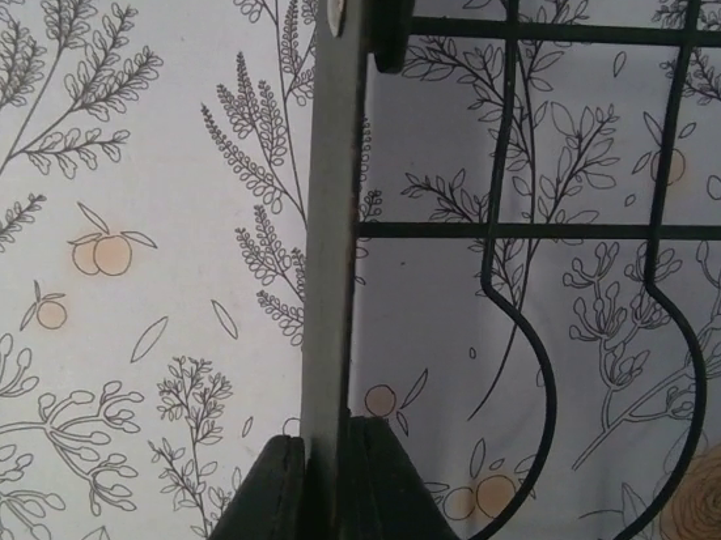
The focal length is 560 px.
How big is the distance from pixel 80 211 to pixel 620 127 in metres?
0.13

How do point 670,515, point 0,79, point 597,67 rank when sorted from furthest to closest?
point 670,515 → point 597,67 → point 0,79

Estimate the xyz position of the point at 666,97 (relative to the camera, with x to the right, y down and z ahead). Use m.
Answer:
(0.072, -0.041, 0.139)

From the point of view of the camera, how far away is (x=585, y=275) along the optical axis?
144 millimetres

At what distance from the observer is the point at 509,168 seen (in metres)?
0.14

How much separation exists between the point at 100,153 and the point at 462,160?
0.271 feet

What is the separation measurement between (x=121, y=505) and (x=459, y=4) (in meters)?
0.14

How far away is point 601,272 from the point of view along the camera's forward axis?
0.475 ft

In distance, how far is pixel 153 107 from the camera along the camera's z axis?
0.12 meters

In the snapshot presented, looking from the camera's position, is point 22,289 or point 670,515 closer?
point 22,289

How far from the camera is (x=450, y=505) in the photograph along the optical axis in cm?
15.1

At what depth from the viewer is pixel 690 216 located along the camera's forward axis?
0.15 meters

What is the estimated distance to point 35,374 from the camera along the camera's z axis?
0.13 meters

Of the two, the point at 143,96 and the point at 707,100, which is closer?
the point at 143,96

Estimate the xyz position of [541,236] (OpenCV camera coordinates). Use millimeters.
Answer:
(43, -8, 140)

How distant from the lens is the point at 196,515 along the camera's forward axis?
0.460 feet

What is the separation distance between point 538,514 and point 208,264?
11.0cm

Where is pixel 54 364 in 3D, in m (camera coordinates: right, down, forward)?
(-0.073, 0.022, 0.127)

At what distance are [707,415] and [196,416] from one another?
0.439 feet

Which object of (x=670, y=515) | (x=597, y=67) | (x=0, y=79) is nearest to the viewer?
(x=0, y=79)

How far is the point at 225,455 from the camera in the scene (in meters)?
0.14

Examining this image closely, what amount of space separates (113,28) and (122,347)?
0.07m

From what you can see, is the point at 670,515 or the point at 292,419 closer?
the point at 292,419
